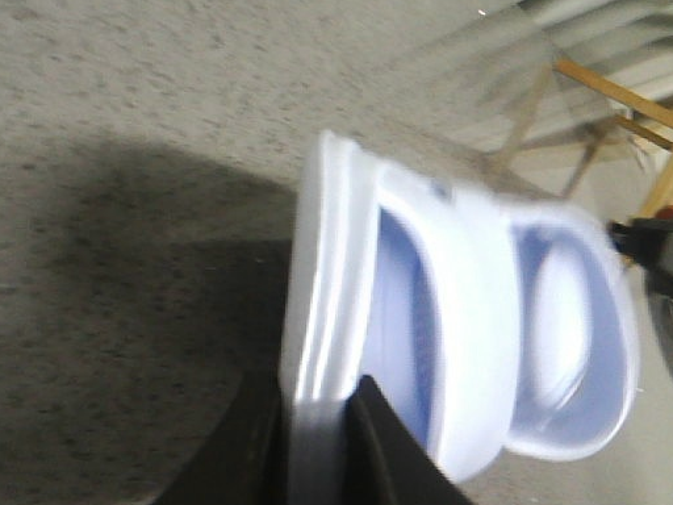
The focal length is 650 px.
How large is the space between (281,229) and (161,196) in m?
0.066

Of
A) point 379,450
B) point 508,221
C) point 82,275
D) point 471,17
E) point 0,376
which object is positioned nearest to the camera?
point 379,450

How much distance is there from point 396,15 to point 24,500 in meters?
0.381

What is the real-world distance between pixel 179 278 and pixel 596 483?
490 mm

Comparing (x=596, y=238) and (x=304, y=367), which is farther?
(x=596, y=238)

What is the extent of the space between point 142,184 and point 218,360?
0.064 metres

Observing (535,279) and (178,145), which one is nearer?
(178,145)

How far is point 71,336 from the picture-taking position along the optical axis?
17.5 centimetres

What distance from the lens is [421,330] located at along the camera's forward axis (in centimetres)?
16.8

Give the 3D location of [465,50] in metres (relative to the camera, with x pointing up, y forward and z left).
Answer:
(0.174, 0.562, -0.112)

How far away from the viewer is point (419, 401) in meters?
0.166

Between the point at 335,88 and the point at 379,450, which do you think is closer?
the point at 379,450

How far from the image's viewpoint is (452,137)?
0.483m

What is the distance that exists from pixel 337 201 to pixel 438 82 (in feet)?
1.271

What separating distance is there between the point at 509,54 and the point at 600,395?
20.55 inches

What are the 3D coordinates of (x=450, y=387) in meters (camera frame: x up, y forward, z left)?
(-0.032, 0.157, -0.027)

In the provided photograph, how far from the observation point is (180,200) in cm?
22.3

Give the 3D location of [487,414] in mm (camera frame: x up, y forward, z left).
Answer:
(-41, 169, -38)

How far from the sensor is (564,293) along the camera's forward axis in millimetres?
263

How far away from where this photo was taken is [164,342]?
0.662ft

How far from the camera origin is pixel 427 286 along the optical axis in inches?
6.28

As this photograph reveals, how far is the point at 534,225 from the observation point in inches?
10.42

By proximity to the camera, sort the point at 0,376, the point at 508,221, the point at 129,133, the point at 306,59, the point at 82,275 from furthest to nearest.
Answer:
the point at 306,59 > the point at 508,221 > the point at 129,133 > the point at 82,275 > the point at 0,376
